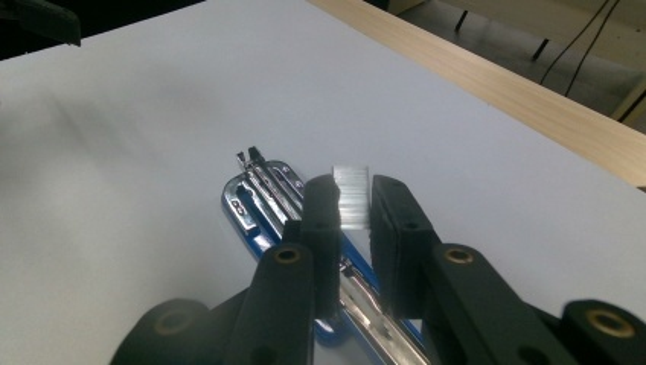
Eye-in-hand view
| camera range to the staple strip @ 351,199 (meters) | 0.093 |
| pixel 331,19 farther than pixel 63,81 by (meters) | 0.071 |
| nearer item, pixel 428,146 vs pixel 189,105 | pixel 428,146 |
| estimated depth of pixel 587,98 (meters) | 1.281 |
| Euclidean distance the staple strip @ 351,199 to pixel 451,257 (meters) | 0.031 |
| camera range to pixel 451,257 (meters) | 0.071 |
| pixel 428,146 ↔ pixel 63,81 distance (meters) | 0.388 |
